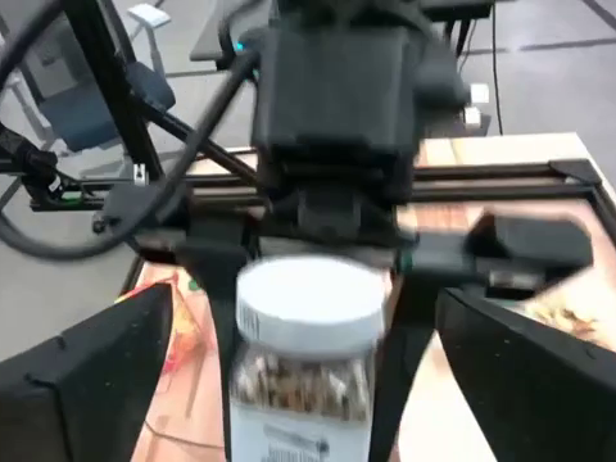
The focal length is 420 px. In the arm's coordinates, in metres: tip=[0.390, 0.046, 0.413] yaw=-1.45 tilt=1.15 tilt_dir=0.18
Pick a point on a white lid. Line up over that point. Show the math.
White lid: pixel (309, 295)
Spot straight below the gripper: (309, 308)
Offset right in the picture ≈ 0.001 m
Offset up in the picture ≈ 0.007 m
Picture right, in the arm's axes = (cos(yaw), sin(yaw)) = (cos(-1.45), sin(-1.45)) = (0.121, -0.993)
Picture up, in the arm's axes = (-sin(yaw), cos(yaw)) = (0.993, 0.121)
Move = offset right · picture right + offset up · picture up = 0.001 · (0.121, -0.993) + 0.007 · (0.993, 0.121) = (0.007, 0.000) m
New position = tip + move = (0.390, 0.046) + (0.007, 0.000) = (0.397, 0.046) m
Distance to move = √(0.007² + 0.000²) = 0.007 m
Lined up already (within 0.02 m)? 0.007 < 0.02, so yes
